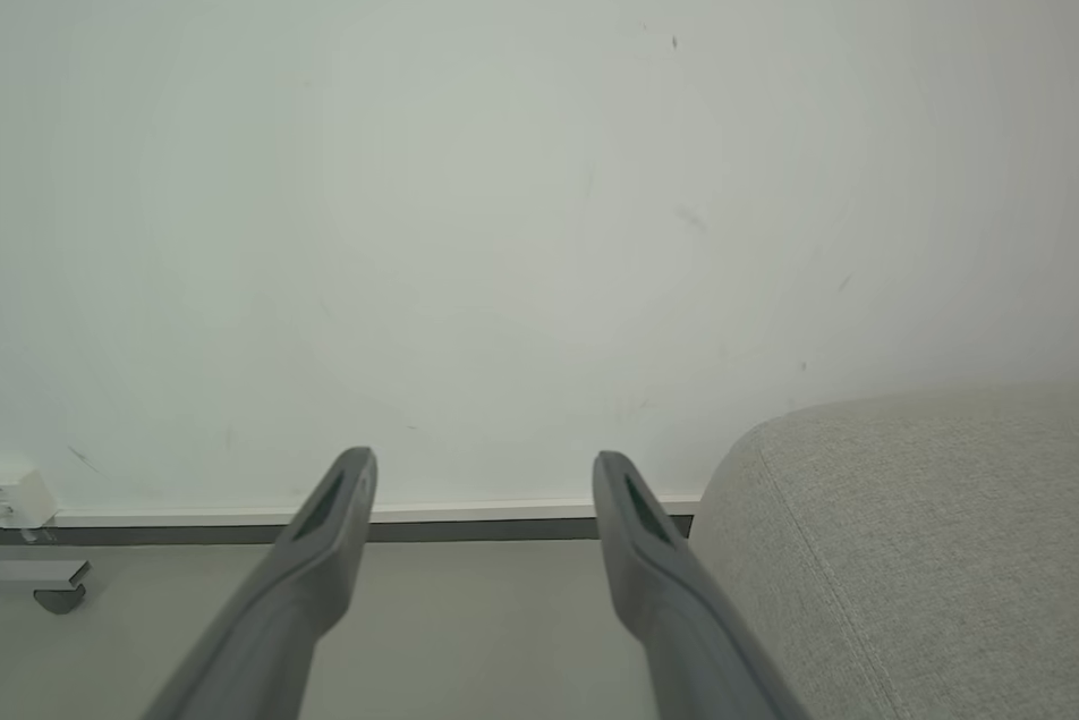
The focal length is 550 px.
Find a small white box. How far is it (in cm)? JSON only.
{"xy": [17, 496], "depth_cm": 86.1}
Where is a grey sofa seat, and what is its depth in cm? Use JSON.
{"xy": [953, 541], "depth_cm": 27.3}
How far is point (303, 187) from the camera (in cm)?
60.8
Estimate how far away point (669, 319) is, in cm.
62.8
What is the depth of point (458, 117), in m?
0.553
